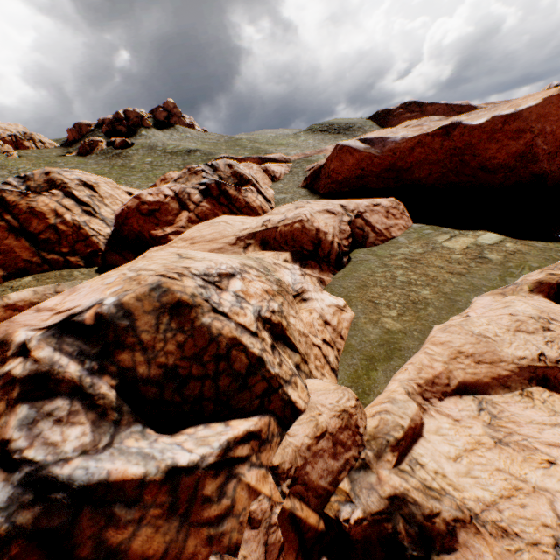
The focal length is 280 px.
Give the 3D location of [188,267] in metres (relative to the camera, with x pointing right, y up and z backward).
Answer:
(-3.00, 0.42, -9.17)

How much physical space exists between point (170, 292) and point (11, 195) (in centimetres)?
2565

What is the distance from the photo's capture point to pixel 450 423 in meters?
8.78

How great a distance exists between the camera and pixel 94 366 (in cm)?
675

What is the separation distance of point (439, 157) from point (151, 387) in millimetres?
33043

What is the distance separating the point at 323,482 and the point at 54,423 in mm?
6375

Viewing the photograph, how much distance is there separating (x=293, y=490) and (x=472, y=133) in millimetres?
31980

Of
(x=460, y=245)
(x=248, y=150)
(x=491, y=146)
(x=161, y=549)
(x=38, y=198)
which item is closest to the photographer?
(x=161, y=549)

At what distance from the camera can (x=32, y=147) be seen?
63.0 m

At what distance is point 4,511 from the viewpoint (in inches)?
182

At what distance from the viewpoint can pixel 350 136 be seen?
206 feet

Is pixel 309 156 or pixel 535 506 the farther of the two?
pixel 309 156

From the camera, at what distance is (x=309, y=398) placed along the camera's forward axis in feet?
28.4

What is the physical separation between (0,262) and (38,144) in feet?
202

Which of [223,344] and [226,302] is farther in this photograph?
[226,302]

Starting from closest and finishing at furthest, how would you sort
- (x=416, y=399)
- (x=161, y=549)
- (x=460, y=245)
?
(x=161, y=549), (x=416, y=399), (x=460, y=245)

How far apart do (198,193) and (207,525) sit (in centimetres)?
2454

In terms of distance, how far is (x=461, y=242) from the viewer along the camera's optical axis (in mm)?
21359

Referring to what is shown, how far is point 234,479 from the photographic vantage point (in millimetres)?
6215

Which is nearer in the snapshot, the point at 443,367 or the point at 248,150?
the point at 443,367

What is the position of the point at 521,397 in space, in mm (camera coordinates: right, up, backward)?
(7870, -3842, -9141)

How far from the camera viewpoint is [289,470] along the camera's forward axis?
705cm

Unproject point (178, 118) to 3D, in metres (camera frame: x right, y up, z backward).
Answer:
(-27.05, 42.85, -74.31)
